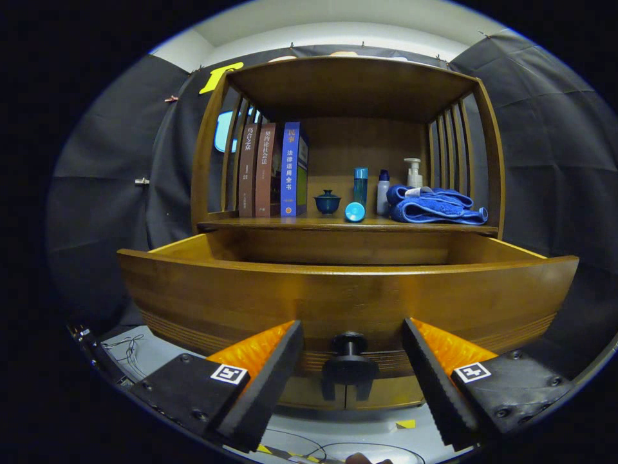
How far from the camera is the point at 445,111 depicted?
0.40 metres

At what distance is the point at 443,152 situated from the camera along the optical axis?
0.46m

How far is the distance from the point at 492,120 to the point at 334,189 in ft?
1.61

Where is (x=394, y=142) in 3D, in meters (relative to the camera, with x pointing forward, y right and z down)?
(0.582, 0.258, -0.338)

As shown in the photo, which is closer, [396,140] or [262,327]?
[262,327]

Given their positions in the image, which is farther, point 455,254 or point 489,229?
point 455,254

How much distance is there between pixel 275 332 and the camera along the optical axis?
0.13 metres

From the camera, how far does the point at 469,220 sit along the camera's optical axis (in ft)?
0.98

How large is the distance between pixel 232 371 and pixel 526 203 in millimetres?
1007

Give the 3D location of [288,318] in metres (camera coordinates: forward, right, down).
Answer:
(0.148, -0.018, 0.074)

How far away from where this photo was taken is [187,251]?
0.905 feet

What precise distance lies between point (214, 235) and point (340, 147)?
0.48 meters

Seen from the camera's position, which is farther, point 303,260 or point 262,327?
point 303,260

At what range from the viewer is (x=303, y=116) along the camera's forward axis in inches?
23.86

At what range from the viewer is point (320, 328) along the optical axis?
0.14 metres

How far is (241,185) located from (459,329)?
0.50 m

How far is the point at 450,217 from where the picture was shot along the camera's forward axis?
1.009 feet

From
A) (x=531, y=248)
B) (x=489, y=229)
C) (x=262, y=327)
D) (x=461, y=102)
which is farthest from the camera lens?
(x=531, y=248)

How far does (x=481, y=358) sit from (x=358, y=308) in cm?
9.2

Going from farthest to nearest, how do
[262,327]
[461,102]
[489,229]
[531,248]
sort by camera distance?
[531,248] → [461,102] → [489,229] → [262,327]

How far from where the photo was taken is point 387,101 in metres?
0.45

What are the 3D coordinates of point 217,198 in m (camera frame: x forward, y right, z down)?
(0.997, -0.474, -0.192)

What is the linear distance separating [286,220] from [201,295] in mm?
252
